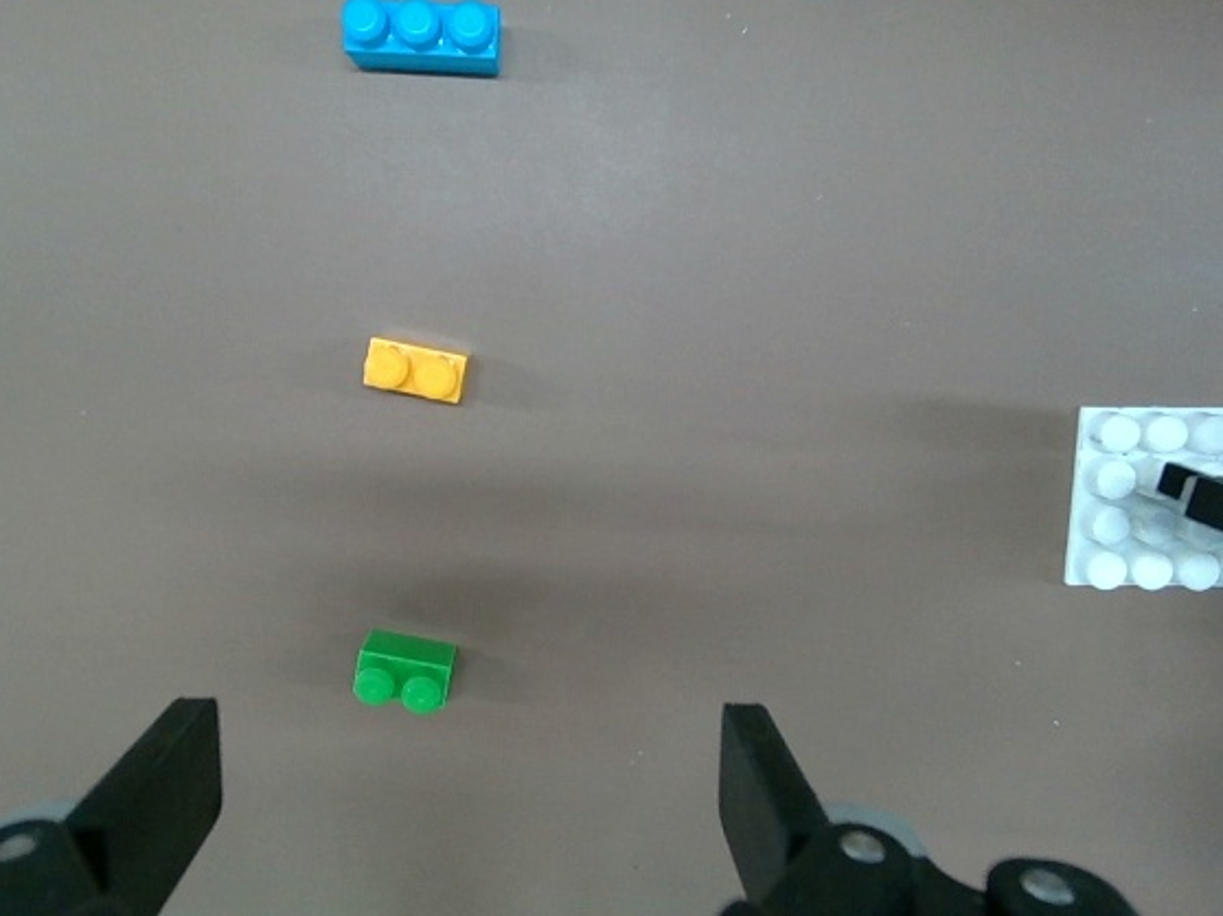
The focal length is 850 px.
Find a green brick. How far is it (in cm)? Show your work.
Position in the image: (406, 669)
Opposite edges: (359, 663), (447, 681)
Size in pixels = √((447 - 359)² + (681 - 663)²) = 90 px
Real size ≈ 6.0 cm
Distance from the camera = focal length × real size / size in pixels = 850 × 6.0 / 90 = 56.7 cm
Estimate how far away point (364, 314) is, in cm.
57.5
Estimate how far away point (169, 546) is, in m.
0.60
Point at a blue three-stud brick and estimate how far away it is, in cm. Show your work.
Position in the image: (417, 33)
Opposite edges: (341, 30), (501, 38)
Size in pixels = √((501 - 341)² + (38 - 30)²) = 160 px
Real size ≈ 9.6 cm
Distance from the camera = focal length × real size / size in pixels = 850 × 9.6 / 160 = 51.0 cm
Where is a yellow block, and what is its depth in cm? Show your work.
Position in the image: (397, 367)
Opposite edges: (367, 360), (464, 381)
Size in pixels = √((464 - 367)² + (381 - 360)²) = 99 px
Real size ≈ 6.2 cm
Distance from the camera = focal length × real size / size in pixels = 850 × 6.2 / 99 = 53.2 cm
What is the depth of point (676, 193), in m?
0.56
